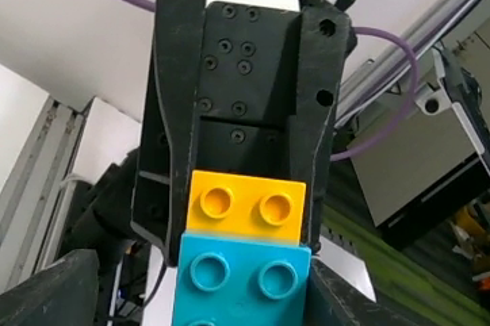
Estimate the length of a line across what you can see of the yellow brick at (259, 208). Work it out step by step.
Actual size ≈ 3.1 cm
Endpoints: (190, 200), (302, 213)
Apparent size = √((302 - 190)² + (213 - 200)²) = 113 px
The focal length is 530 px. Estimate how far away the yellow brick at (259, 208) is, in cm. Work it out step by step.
Distance from the camera = focal length × actual size / apparent size = 530 × 3.1 / 113 = 14.5 cm
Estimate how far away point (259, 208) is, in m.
0.145
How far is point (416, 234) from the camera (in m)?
3.585
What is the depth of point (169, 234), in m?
0.170
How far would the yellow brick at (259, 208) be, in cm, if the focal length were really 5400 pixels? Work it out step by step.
Distance from the camera = focal length × actual size / apparent size = 5400 × 3.1 / 113 = 148.1 cm
